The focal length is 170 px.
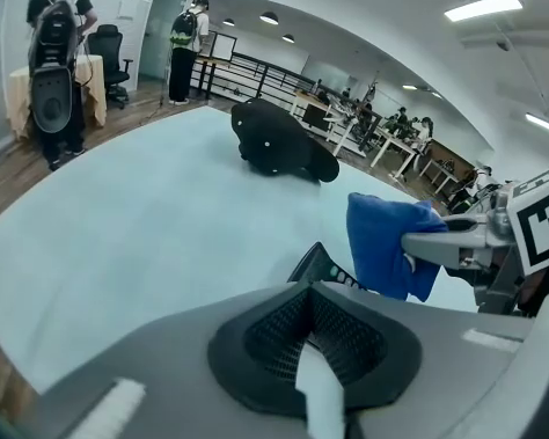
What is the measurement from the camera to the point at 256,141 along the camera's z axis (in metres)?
0.310

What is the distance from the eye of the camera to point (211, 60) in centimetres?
211.1

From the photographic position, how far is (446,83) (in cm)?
180.7

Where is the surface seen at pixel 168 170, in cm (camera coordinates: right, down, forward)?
(-20.2, -8.5, 30.6)

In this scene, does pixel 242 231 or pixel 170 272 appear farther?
pixel 242 231

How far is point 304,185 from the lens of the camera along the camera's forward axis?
415 millimetres

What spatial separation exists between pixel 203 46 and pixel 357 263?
3.550m

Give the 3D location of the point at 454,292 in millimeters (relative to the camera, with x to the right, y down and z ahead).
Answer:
(453, 215, 301)

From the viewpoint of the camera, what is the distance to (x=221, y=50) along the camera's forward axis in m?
2.103

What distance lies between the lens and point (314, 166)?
37.9cm

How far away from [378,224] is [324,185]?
261 millimetres

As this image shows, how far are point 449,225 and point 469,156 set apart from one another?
18.846 ft

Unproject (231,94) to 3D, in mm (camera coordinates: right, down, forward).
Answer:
(-1044, -2650, 3232)

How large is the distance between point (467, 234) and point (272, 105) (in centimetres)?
37.2

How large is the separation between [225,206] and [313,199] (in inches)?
7.64

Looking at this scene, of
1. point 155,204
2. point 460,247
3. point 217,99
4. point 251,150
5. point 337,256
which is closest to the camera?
point 460,247

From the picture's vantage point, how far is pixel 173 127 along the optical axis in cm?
41.0

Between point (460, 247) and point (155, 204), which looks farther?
point (155, 204)

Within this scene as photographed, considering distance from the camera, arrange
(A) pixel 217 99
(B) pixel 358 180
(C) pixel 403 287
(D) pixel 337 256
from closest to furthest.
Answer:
(C) pixel 403 287 < (D) pixel 337 256 < (B) pixel 358 180 < (A) pixel 217 99

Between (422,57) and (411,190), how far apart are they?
112.03 inches

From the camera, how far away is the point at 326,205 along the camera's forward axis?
386 mm

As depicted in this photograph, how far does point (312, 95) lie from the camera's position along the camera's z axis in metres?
2.270

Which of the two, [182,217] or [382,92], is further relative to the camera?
[382,92]
